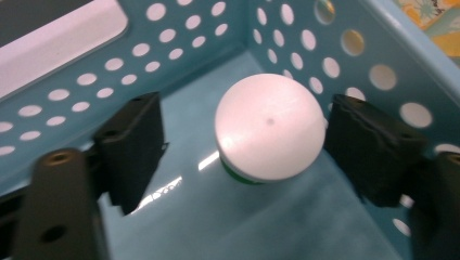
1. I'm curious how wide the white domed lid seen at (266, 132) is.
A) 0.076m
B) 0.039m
B
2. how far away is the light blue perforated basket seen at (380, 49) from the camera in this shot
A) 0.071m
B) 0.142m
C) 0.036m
A
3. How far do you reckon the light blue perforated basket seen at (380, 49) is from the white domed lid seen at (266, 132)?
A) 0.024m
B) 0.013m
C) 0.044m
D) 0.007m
C
